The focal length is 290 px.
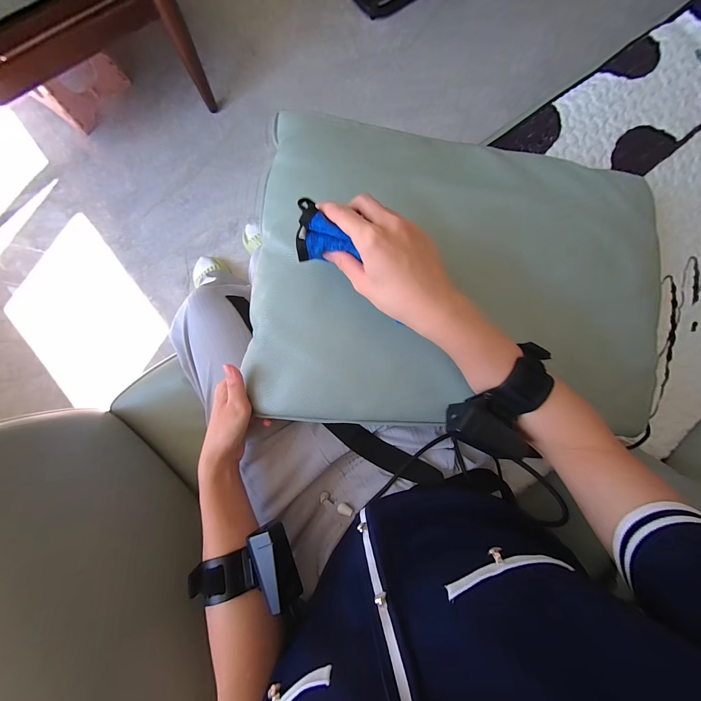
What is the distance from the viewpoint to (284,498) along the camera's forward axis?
14.38 inches

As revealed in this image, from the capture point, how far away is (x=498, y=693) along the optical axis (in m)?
0.153

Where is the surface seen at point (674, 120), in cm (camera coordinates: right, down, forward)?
(56.7, -40.3, 51.6)

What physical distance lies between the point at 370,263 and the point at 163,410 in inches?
15.42

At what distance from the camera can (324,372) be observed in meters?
0.313

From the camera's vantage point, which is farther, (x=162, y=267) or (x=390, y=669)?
(x=162, y=267)

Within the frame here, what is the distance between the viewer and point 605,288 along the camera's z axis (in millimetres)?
376

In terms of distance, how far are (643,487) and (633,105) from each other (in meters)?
0.668

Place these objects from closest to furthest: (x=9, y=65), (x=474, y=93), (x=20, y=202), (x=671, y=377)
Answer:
(x=671, y=377) → (x=9, y=65) → (x=20, y=202) → (x=474, y=93)

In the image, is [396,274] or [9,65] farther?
[9,65]

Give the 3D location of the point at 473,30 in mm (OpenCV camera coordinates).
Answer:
(391, -1015, 936)

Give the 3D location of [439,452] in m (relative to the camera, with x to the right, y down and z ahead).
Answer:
(0.112, 0.128, 0.371)

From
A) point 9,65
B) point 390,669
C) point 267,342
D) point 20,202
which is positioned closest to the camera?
point 390,669

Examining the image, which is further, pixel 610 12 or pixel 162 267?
pixel 610 12

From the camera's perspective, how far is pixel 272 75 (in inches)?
35.47

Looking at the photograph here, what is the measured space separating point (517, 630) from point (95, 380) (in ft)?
3.225

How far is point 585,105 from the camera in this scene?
0.513m

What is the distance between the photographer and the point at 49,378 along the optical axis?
79.5 centimetres

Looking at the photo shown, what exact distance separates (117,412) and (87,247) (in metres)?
0.644

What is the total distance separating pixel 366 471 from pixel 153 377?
34.8cm

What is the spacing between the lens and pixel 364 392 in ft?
1.059

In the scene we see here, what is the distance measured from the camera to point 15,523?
0.280m

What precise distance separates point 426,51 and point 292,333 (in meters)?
1.159
